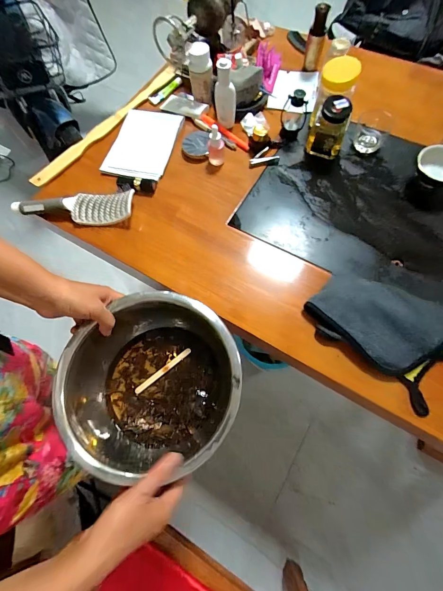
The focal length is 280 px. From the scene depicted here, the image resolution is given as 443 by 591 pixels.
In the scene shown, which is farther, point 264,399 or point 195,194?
point 264,399

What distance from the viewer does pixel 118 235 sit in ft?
1.811

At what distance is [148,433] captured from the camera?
17.42 inches

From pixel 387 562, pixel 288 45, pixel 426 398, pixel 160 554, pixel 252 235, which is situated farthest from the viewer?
pixel 387 562

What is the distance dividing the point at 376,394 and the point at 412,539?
93.3 cm

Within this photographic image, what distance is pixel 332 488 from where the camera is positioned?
955mm

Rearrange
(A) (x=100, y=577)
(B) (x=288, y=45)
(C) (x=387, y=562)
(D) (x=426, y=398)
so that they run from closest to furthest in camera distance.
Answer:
(A) (x=100, y=577) < (D) (x=426, y=398) < (B) (x=288, y=45) < (C) (x=387, y=562)

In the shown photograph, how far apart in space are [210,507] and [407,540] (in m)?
0.667

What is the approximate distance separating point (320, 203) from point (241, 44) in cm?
49.5

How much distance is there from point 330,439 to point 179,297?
0.864 m

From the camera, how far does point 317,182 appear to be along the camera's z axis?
590mm

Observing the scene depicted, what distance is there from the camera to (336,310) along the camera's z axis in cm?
44.4

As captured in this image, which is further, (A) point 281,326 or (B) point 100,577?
(A) point 281,326

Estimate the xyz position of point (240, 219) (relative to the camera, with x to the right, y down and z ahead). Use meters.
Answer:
(0.036, -0.147, 0.551)

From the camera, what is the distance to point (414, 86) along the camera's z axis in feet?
2.209

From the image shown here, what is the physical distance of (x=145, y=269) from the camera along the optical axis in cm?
52.2

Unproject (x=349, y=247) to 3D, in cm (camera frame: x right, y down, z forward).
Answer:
(23.6, -8.8, 52.0)

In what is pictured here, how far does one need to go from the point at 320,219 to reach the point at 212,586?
770 millimetres

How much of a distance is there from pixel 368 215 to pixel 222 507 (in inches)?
40.20

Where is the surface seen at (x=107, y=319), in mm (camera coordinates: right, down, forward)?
(-165, 35, 409)

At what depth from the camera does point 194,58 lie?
1.965 feet

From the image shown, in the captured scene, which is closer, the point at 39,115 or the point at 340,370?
the point at 340,370

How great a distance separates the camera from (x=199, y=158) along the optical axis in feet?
2.011
